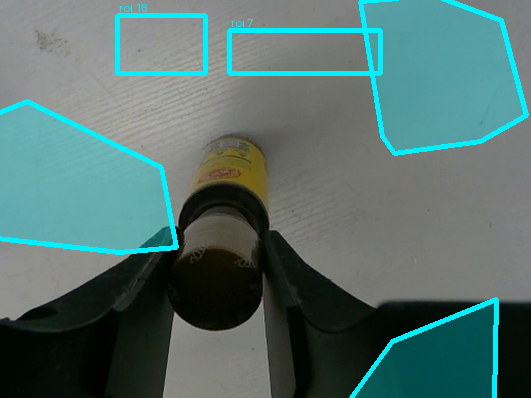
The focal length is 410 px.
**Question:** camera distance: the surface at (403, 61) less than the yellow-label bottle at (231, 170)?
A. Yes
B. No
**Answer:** B

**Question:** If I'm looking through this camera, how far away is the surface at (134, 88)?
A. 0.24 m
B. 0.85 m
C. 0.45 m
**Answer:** A

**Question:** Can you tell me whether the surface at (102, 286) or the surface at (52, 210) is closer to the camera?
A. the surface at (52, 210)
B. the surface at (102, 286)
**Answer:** B

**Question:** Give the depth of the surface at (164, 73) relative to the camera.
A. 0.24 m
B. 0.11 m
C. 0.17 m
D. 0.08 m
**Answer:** A

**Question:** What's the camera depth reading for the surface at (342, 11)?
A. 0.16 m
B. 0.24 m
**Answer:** B

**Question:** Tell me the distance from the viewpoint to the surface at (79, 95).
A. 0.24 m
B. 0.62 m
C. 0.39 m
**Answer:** A

